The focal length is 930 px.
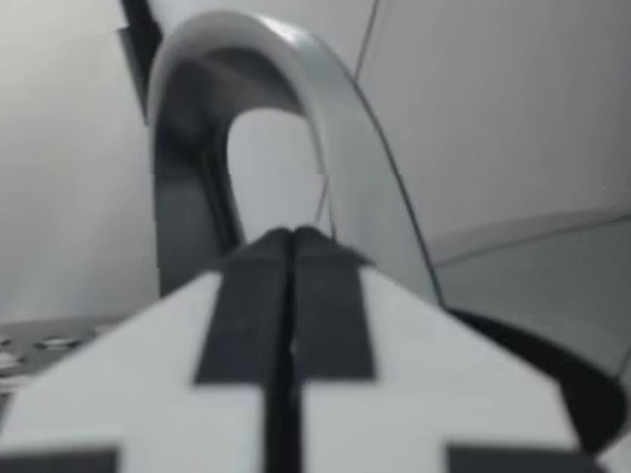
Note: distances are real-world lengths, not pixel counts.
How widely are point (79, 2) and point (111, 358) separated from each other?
0.84 meters

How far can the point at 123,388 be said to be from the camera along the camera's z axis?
7.3 cm

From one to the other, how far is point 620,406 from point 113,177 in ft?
2.33

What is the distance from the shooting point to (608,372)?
204 mm

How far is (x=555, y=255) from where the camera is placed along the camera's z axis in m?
0.27

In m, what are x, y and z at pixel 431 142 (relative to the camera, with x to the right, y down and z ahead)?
(0.061, -0.050, 0.500)

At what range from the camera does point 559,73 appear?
1.338ft

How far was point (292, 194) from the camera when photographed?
0.64 metres

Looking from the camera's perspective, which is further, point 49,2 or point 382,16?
point 49,2

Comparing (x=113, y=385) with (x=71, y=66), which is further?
(x=71, y=66)

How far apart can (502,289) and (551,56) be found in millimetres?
187

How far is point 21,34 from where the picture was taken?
0.86 metres

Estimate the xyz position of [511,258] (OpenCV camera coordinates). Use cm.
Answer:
(5.7, 0.6, 27.6)

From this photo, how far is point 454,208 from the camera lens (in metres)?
0.50

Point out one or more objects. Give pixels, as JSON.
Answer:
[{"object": "silver handle", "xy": [252, 82]}]

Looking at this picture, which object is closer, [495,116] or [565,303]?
[565,303]

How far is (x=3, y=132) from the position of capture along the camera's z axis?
0.85 meters
